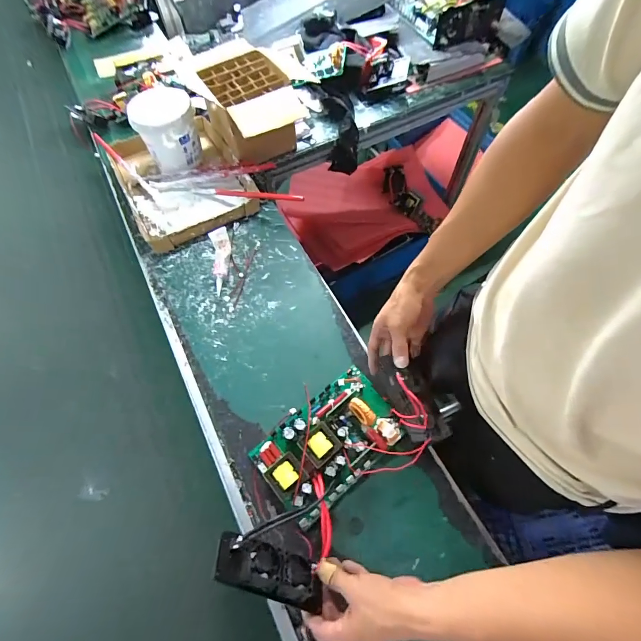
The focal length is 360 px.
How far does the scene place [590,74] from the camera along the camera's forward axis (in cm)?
27.0

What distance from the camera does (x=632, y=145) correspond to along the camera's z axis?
20.7 centimetres

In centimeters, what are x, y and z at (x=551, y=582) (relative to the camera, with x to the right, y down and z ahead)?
(19.8, 22.5, 30.4)

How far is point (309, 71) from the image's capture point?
2.827 feet

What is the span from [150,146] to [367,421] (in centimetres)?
71.8

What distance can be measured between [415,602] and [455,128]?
1.672m

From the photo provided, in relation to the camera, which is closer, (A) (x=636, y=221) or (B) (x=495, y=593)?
(A) (x=636, y=221)

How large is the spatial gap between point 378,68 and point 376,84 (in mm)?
37

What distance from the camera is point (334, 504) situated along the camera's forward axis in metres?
0.490

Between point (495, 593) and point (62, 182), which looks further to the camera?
point (62, 182)

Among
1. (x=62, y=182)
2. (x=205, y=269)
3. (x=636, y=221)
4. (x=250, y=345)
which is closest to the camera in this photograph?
(x=636, y=221)

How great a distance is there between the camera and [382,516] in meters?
0.484

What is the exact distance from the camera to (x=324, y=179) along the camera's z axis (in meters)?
1.294

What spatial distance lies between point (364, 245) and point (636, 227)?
3.251 feet

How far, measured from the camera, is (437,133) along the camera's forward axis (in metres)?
1.571

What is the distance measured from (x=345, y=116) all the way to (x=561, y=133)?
1.914 ft

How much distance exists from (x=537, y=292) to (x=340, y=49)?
2.862 feet

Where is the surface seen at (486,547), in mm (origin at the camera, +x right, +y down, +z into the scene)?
(213, 291, 455)

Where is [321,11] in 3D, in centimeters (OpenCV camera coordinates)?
(0.2, -80.6, 92.6)

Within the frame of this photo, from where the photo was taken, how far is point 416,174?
1298 mm

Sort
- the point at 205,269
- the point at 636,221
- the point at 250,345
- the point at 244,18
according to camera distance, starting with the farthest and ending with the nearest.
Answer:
1. the point at 244,18
2. the point at 205,269
3. the point at 250,345
4. the point at 636,221

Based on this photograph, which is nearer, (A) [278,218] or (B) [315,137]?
(A) [278,218]

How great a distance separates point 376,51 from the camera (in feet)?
2.903
